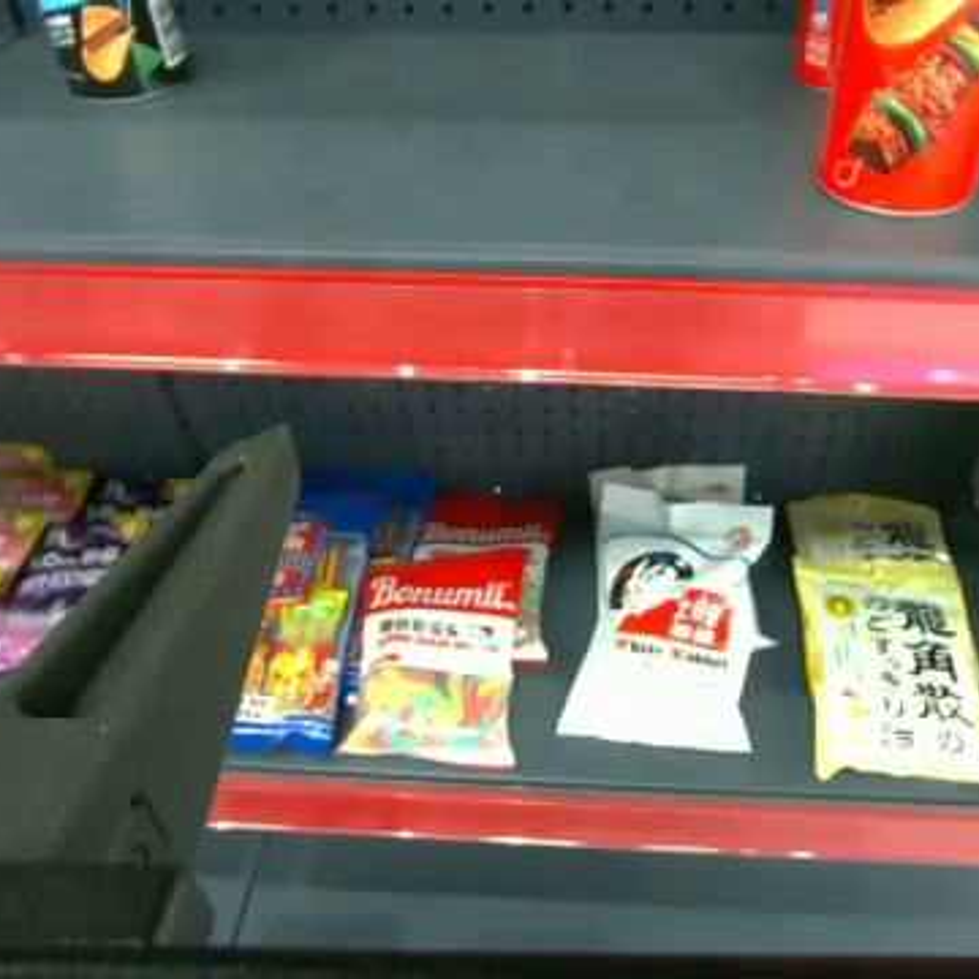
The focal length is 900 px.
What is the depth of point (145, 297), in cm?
34.0
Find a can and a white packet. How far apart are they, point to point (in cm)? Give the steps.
Can: pixel (931, 53), depth ≈ 31.7 cm
White packet: pixel (659, 681), depth ≈ 64.8 cm
Offset in the image plane ≈ 29.9 cm
Depth offset = 64.8 - 31.7 = 33.1 cm
Distance = sqrt(offset in the image plane^2 + depth offset^2) = sqrt(29.9^2 + 33.1^2) = 44.6 cm
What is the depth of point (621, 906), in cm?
95.1
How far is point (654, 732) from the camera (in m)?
0.64
